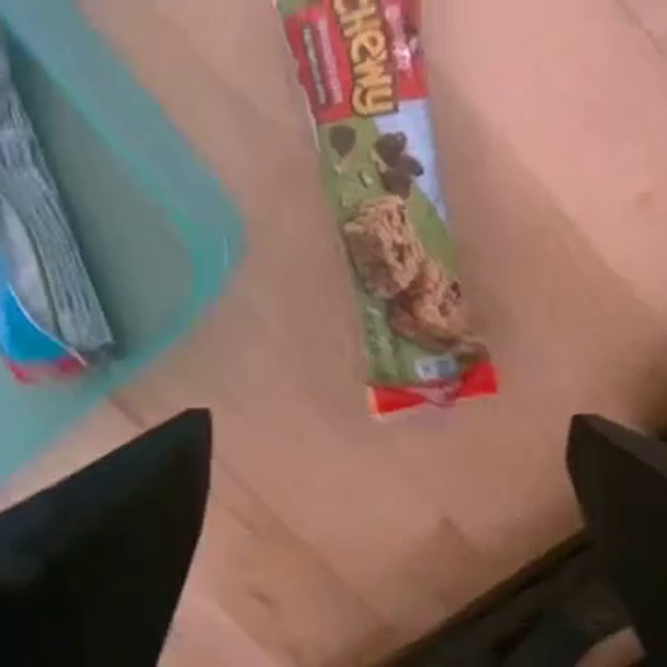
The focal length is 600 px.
[INFO] remaining fingertip advance to the red-and-green wrapped bar at pixel x=391, y=210: 0.073 metres
[INFO] Vertical direction from the gripper's centerline to the red-and-green wrapped bar at pixel x=391, y=210 in wrist view: up
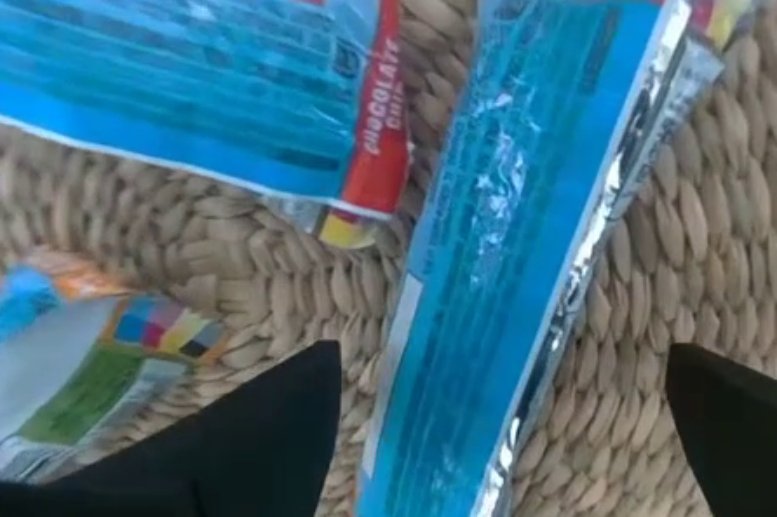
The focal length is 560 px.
[INFO] Vertical direction from the gripper's centerline to the blue bar at pixel x=525, y=274 in wrist view: up
